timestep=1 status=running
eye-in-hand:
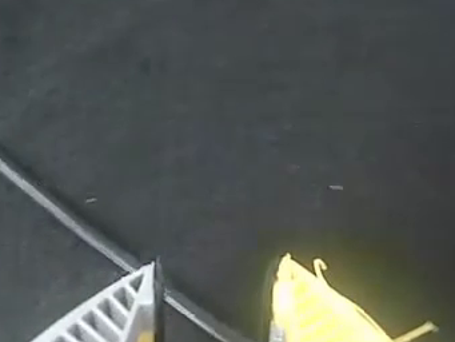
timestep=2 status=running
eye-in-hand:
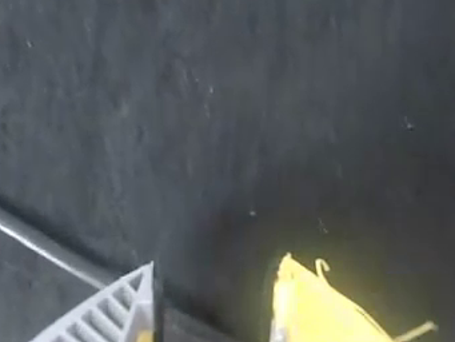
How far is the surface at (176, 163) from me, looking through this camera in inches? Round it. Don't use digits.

five inches

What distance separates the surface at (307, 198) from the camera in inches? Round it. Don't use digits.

five inches

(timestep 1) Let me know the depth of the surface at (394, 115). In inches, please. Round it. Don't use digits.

seven inches

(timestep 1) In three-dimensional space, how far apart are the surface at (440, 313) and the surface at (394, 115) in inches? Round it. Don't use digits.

two inches

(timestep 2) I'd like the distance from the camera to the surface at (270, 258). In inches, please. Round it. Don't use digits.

five inches

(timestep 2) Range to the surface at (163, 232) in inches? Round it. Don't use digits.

five inches

